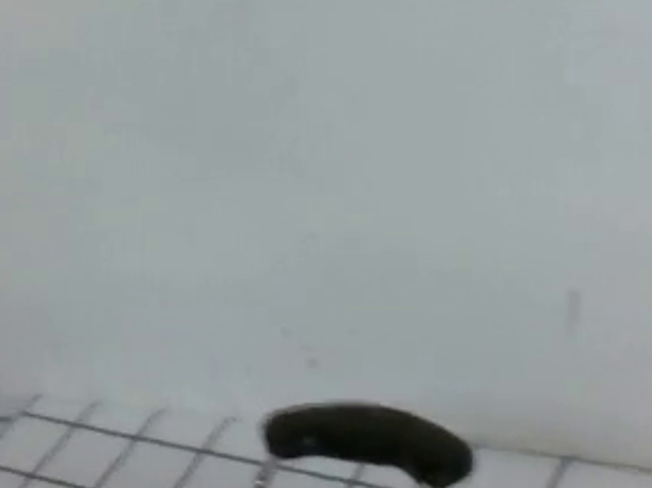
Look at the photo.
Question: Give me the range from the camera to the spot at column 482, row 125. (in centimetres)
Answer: 54.2

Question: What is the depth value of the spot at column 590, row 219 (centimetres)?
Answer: 54.6

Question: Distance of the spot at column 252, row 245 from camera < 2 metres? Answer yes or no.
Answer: yes

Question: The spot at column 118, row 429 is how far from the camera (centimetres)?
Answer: 75.3

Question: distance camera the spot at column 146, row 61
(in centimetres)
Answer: 59.7

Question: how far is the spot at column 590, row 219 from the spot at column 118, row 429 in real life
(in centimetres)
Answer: 31.8

